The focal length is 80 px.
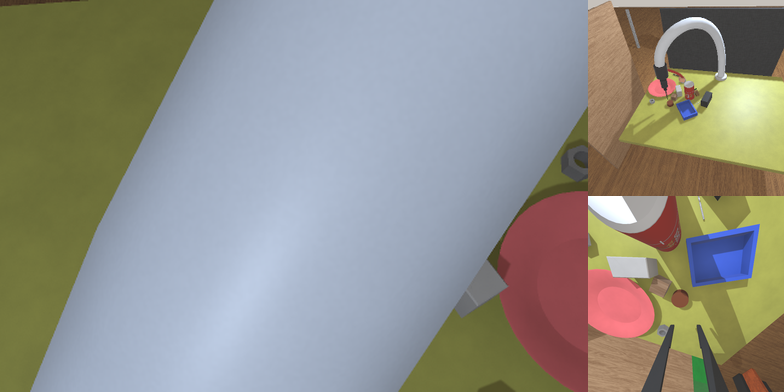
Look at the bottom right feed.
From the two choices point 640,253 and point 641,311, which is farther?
point 641,311

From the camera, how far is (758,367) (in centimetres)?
141.3

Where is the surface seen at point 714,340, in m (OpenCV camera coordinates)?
(0.101, 0.166, 0.274)

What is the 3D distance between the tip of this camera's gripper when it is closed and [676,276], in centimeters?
11.5

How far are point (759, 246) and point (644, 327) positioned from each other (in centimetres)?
35.3

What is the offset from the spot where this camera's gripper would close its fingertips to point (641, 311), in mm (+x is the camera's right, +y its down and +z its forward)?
(-128, -1, 95)

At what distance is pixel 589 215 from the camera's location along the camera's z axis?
146 millimetres

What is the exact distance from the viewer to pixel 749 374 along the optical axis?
1.40 meters

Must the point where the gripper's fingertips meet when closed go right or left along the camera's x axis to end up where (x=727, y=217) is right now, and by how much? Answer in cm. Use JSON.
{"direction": "right", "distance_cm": 7.9}

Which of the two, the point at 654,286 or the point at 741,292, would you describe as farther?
the point at 741,292

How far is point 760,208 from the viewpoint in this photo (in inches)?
5.55

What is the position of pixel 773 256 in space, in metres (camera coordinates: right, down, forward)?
(0.194, -0.084, 0.171)

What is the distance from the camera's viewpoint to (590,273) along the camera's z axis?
168 millimetres

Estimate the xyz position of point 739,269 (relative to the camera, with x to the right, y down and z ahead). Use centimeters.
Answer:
(12.6, -5.7, 17.9)

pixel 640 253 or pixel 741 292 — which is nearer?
pixel 640 253

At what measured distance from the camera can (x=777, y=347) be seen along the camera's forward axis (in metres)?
1.20

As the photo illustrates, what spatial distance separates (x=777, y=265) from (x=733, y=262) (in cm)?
10.6

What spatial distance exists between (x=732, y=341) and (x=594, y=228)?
0.48 m

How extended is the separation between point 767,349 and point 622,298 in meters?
1.98

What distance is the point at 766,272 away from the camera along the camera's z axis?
0.606 feet

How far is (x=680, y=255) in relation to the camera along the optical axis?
17.2 centimetres

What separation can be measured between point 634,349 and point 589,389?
0.581 feet

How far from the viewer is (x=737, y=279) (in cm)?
16.3

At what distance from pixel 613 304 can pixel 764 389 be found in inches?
88.18
